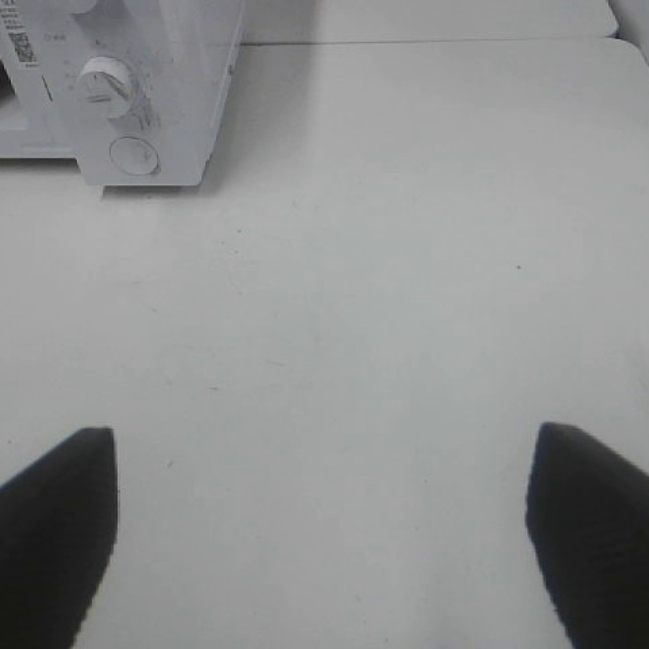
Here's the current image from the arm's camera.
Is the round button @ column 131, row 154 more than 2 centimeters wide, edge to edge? Yes.
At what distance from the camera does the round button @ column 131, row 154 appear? 20 inches.
